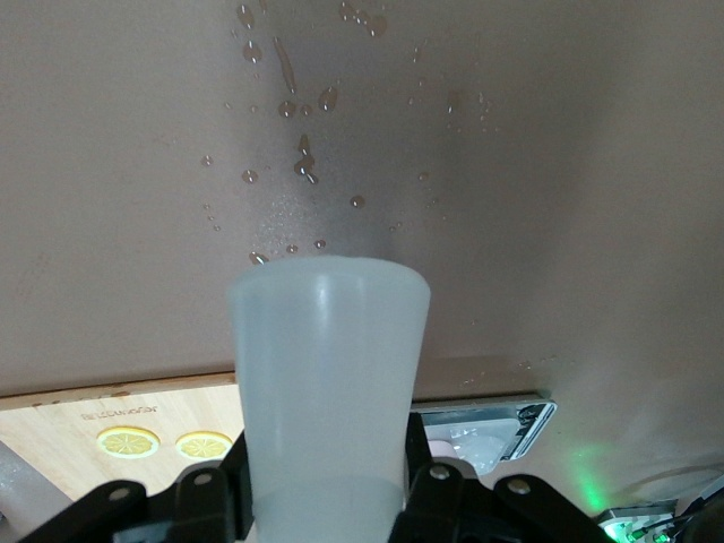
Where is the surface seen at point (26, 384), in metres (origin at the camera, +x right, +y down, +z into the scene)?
(-0.311, 0.102, 0.398)

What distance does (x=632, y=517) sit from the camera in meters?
0.890

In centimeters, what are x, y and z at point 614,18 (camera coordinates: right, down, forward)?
(14.5, -14.7, 25.1)

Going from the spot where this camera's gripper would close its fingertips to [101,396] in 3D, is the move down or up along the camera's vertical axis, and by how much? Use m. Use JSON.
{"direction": "down", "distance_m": 0.055}

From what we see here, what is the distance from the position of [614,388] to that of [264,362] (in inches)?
22.14

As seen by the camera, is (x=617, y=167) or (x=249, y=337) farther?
(x=617, y=167)

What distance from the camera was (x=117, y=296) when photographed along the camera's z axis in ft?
1.125

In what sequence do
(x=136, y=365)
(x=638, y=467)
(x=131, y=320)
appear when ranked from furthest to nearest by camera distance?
1. (x=638, y=467)
2. (x=136, y=365)
3. (x=131, y=320)

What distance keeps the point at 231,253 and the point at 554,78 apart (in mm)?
250

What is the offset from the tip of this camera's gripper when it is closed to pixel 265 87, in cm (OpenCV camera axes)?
(-4.7, -16.7, 8.8)

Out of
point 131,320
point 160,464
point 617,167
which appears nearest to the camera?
point 617,167

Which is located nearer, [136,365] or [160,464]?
[136,365]

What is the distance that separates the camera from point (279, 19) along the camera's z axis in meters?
0.229

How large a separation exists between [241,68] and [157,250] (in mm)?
148

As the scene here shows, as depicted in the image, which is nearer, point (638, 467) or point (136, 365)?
point (136, 365)

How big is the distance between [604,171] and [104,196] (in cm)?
35.1

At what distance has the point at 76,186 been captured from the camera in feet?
0.906

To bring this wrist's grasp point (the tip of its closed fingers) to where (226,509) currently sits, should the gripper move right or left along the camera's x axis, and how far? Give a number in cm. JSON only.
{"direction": "left", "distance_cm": 2.1}

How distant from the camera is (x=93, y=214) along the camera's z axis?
0.955ft

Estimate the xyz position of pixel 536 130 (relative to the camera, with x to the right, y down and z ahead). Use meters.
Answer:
(0.116, -0.096, 0.292)

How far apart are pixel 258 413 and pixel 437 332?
0.315 m

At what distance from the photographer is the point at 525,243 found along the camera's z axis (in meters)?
0.362

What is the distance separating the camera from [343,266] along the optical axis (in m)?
0.128

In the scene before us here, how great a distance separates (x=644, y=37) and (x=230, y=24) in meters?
0.241

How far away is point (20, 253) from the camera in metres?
0.305

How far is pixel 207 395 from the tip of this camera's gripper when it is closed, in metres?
0.297

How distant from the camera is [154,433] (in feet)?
1.479
